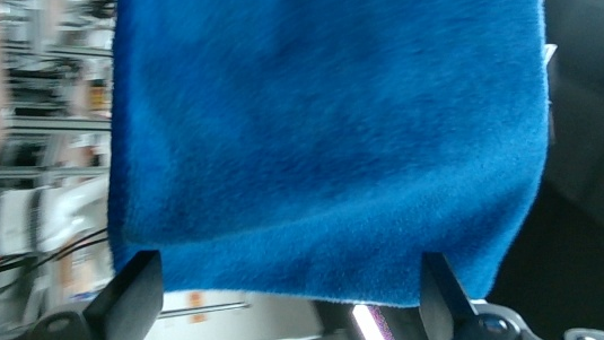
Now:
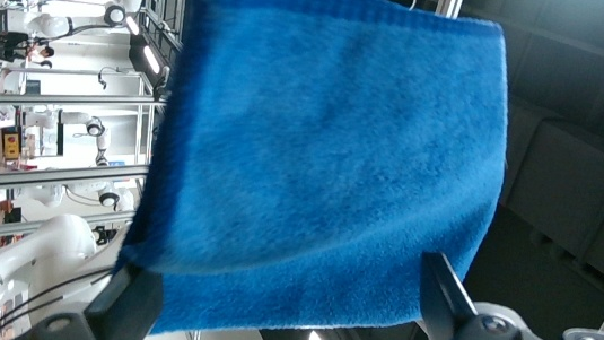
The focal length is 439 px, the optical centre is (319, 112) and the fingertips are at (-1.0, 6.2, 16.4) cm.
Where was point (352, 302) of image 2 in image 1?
[364, 279]
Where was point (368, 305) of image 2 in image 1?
[382, 284]
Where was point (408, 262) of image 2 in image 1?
[430, 242]
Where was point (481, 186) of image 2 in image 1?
[511, 160]
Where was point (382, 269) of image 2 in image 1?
[400, 248]
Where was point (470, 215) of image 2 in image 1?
[505, 194]
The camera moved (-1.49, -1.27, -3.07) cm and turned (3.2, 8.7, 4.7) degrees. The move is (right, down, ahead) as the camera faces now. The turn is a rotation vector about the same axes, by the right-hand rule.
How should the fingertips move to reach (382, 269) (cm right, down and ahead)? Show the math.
In image 1: (400, 248)
Lens distortion: small
Without the rotation = (400, 248) rotated by (-3.2, -8.7, -4.7) degrees = (345, 268)
Parallax in x = 345 − 382 = -37 px
Pixels from centre = 345 − 319 = 26 px
Depth = (focal length × move right − pixels from centre × move ahead) ÷ parallax = (439 × (-1.49) − 26 × (-3.07)) ÷ (-37) = (-654.11 − (-79.82)) ÷ (-37) = -574.29 ÷ (-37) = 15.5 cm
Right of the camera = (x − centre x) × depth ÷ focal length = (382 − 319) × 15.5 ÷ 439 = 2.2 cm
Down from the camera = (y − centre y) × depth ÷ focal length = (269 − 112) × 15.5 ÷ 439 = 5.5 cm
Offset = (right, down, depth) − fingertips = (2.2, 5.5, 15.5) − (-1.0, 6.2, 16.4) = (3.2, -0.7, -0.9) cm
Would closing now pinch that exact spot? maybe
